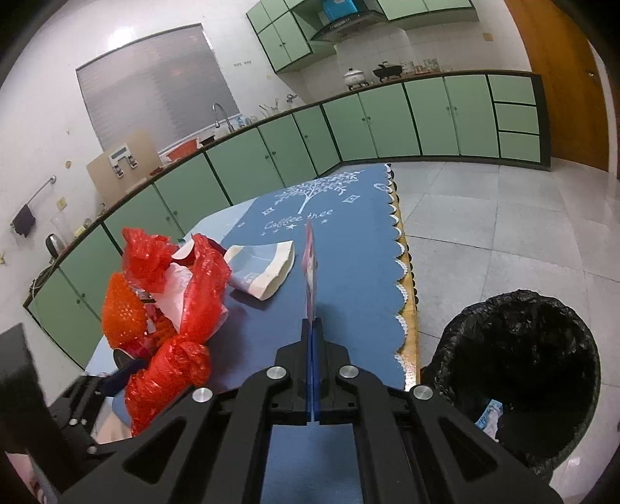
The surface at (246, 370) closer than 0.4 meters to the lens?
Yes
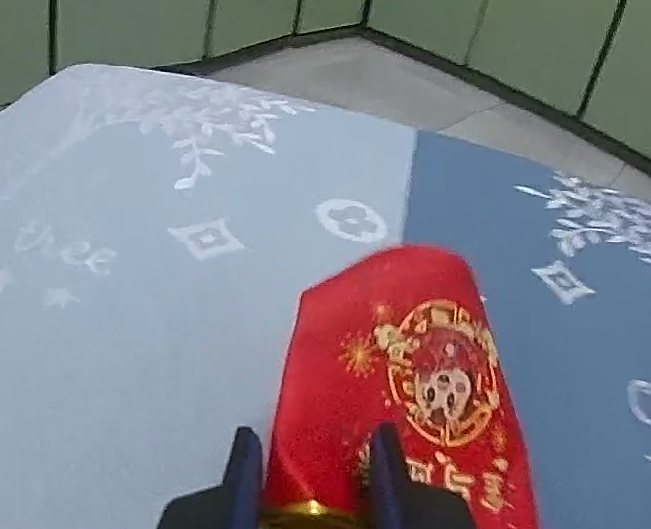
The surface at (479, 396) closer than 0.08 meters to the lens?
No
